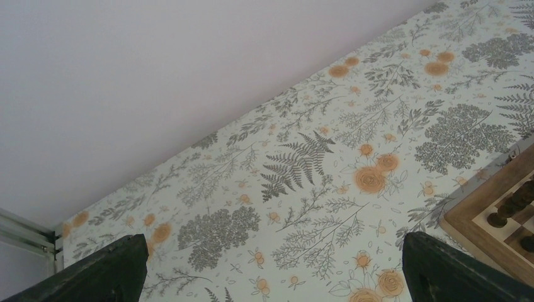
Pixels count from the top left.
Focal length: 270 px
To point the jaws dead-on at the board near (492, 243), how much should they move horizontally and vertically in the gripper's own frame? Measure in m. Right 0.243 meters, then down 0.148 meters
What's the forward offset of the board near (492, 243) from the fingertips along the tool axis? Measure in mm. About 158 millimeters
